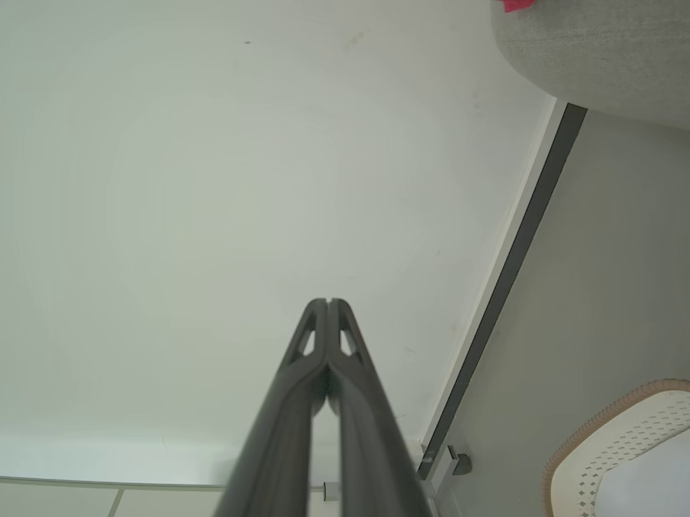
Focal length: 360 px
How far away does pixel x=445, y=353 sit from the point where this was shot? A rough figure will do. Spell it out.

Ninety-two centimetres.

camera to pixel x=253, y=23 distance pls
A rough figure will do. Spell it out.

Fifty-five centimetres.

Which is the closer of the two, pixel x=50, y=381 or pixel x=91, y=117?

Pixel x=91, y=117.

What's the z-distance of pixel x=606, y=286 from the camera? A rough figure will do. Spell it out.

Fifty-eight centimetres.

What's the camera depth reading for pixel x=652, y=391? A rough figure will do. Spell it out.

Thirty-four centimetres.

